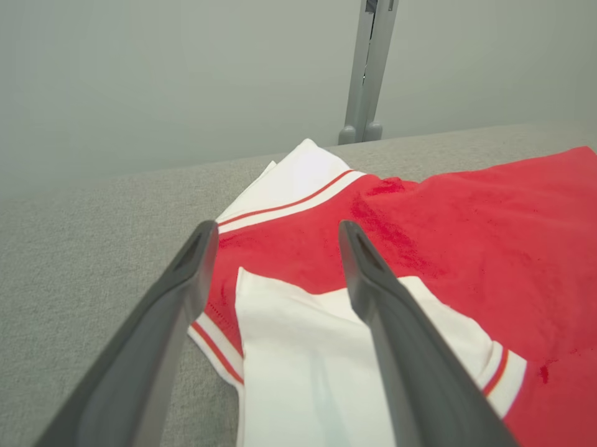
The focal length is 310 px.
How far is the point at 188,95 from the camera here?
1.794 ft

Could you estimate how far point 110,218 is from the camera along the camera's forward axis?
0.26 m

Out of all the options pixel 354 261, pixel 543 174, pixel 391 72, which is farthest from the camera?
pixel 391 72

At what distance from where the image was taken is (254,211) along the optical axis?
245 millimetres

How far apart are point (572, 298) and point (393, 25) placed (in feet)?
1.92

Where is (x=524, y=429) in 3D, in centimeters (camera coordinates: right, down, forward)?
(11.0, 10.0, 15.4)

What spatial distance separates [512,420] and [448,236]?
12.1 centimetres

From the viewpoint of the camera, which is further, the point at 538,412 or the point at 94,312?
the point at 94,312

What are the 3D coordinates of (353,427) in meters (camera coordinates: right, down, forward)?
(0.026, 0.096, 0.146)

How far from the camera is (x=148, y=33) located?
0.46m

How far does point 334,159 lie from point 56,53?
50.2 centimetres

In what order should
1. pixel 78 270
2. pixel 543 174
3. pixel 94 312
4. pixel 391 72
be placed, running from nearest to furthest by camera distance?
pixel 94 312, pixel 78 270, pixel 543 174, pixel 391 72

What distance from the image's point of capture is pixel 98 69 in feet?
1.55

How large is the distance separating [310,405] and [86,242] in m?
0.21

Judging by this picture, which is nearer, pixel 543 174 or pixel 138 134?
pixel 543 174

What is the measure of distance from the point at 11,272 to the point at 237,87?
1.573ft

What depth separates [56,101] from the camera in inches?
18.84

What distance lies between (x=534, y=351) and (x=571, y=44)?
89.3cm

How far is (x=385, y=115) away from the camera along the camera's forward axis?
0.72m

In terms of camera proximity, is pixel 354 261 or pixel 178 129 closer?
pixel 354 261

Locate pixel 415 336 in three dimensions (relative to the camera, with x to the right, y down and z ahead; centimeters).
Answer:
(2.5, 2.5, 7.0)

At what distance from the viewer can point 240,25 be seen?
19.78 inches

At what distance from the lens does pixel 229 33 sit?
50.5cm
